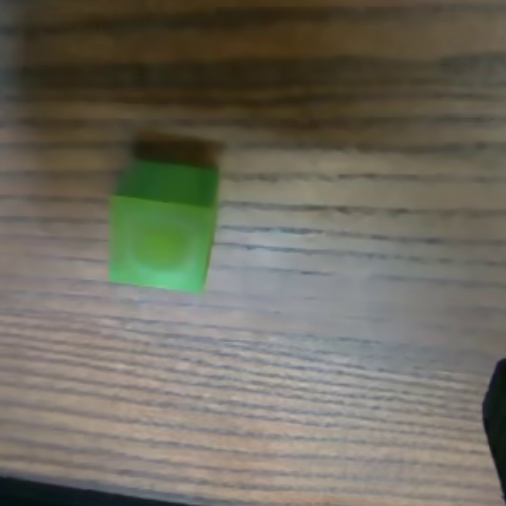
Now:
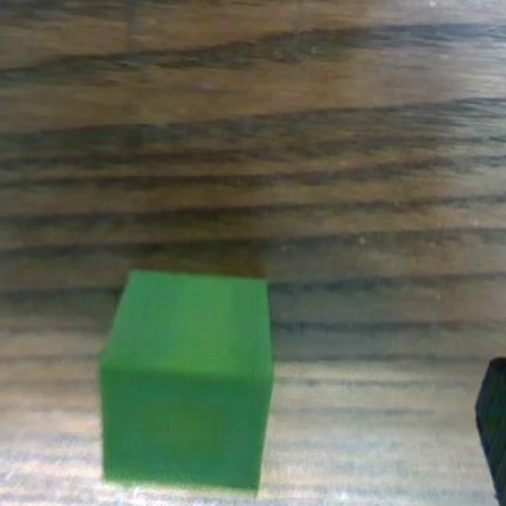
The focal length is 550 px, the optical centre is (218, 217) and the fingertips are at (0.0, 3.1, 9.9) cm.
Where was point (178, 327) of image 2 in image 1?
[160, 186]
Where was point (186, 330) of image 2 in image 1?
[165, 188]
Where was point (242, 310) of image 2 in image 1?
[201, 182]
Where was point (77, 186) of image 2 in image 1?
[102, 102]
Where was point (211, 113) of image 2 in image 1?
[189, 59]
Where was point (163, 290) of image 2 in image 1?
[153, 172]
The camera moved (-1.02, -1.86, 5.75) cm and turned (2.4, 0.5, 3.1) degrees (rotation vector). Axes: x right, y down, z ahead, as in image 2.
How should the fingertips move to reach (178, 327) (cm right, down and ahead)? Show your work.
Same point in image 1: (160, 186)
Lens distortion: small
With the camera's turn undone = (160, 186) rotated by (-2.4, -0.5, -3.1) degrees = (154, 212)
Parallax in y = 212 - 327 = -115 px
Pixels from centre = 212 - 217 = -5 px
Depth = (focal length * move down - pixels from centre * move ahead) / parallax = (550 * (-1.86) - (-5) * 5.75) / (-115) = (-1023 - (-28.75)) / (-115) = -994.25 / (-115) = 8.6 cm
Right of the camera = (x - centre x) * depth / focal length = (178 - 218) * 8.6 / 550 = -0.6 cm
Down from the camera = (y - centre y) * depth / focal length = (327 - 217) * 8.6 / 550 = 1.7 cm
From the fingertips = (right, down, depth) - fingertips = (-0.6, 1.7, 8.6) - (0.0, 3.1, 9.9) = (-0.6, -1.4, -1.3) cm
Between the fingers? maybe
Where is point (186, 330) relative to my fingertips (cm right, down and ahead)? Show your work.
Same point in image 1: (165, 188)
Lens distortion: small
With the camera's turn undone = (165, 188) rotated by (-2.4, -0.5, -3.1) degrees = (159, 214)
Parallax in y = 214 - 330 = -116 px
Pixels from centre = 214 - 217 = -3 px
Depth = (focal length * move down - pixels from centre * move ahead) / parallax = (550 * (-1.86) - (-3) * 5.75) / (-116) = (-1023 - (-17.25)) / (-116) = -1005.75 / (-116) = 8.7 cm
Right of the camera = (x - centre x) * depth / focal length = (186 - 218) * 8.7 / 550 = -0.5 cm
Down from the camera = (y - centre y) * depth / focal length = (330 - 217) * 8.7 / 550 = 1.8 cm
From the fingertips = (right, down, depth) - fingertips = (-0.5, 1.8, 8.7) - (0.0, 3.1, 9.9) = (-0.5, -1.3, -1.2) cm
Between the fingers? maybe
